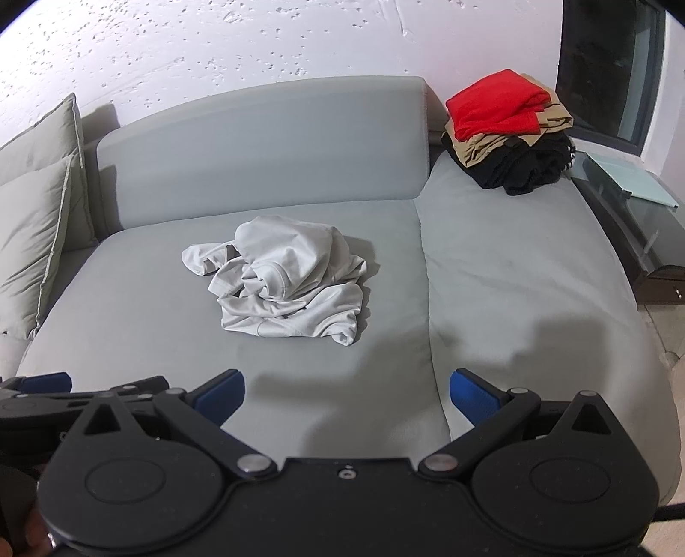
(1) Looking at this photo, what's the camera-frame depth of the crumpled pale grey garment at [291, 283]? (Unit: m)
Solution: 0.398 m.
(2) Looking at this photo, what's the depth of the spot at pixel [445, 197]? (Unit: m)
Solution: 0.568 m.
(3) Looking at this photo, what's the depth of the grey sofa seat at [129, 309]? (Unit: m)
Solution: 0.489 m.
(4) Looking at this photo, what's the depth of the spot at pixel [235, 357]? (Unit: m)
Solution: 0.404 m.
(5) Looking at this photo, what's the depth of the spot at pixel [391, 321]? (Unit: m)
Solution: 0.428 m.
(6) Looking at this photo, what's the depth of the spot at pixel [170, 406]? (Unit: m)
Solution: 0.075 m.
